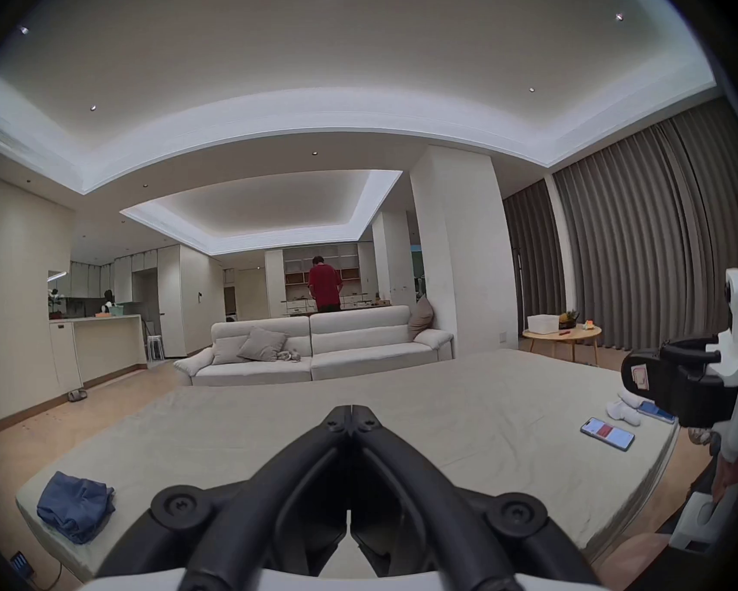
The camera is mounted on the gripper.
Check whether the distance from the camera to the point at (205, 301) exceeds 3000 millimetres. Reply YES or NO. YES
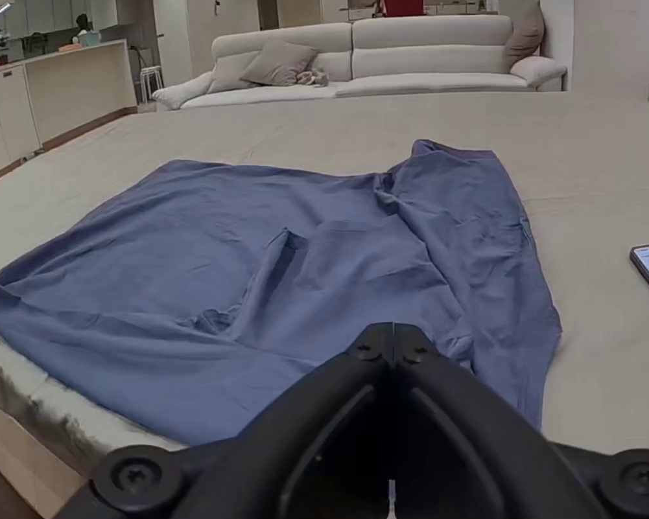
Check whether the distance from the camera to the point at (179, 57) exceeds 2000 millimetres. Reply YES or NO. YES
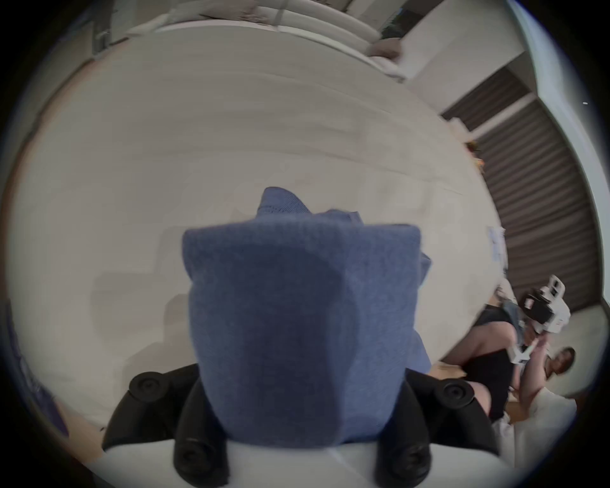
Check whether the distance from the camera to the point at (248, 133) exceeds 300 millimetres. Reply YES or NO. NO
